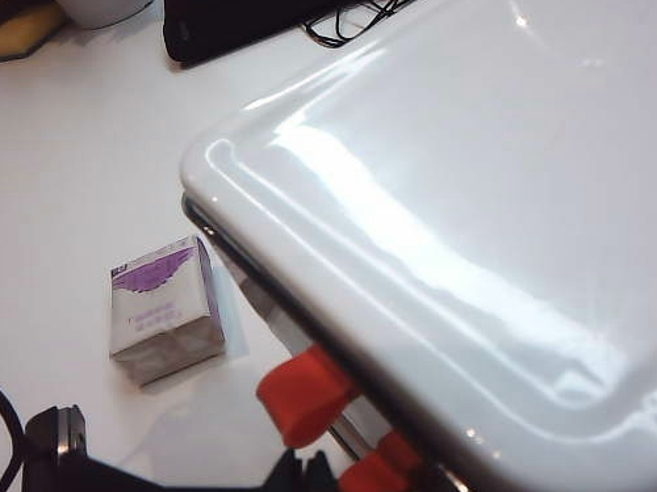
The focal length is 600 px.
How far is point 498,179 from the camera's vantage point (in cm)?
11.3

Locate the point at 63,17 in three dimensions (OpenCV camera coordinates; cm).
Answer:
(-36.6, -31.7, 85.3)

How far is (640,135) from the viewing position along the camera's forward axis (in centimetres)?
11.0

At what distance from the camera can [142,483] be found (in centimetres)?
16.4

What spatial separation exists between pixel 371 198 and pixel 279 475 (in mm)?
54

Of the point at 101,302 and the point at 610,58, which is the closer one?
the point at 610,58

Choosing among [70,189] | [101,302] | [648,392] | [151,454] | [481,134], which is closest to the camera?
[648,392]

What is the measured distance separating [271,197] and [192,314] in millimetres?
188

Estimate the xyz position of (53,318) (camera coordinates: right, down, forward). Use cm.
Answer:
(-17.2, 4.5, 38.8)

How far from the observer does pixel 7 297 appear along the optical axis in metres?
0.42

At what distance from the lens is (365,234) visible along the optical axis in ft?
0.36

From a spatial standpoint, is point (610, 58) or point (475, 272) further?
point (610, 58)

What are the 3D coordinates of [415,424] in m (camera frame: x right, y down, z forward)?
(0.012, 0.025, 0.083)

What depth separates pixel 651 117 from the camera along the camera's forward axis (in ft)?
0.37

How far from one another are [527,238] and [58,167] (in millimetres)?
522

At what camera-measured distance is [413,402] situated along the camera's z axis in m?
0.08

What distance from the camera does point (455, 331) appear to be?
0.09 m

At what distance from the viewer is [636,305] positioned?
8.2cm

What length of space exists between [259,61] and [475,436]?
0.55 meters

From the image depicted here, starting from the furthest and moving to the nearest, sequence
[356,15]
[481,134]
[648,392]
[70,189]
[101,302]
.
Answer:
[356,15] → [70,189] → [101,302] → [481,134] → [648,392]

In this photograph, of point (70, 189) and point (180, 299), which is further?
point (70, 189)

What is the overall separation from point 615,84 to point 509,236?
51 mm

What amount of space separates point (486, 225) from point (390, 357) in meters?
0.03
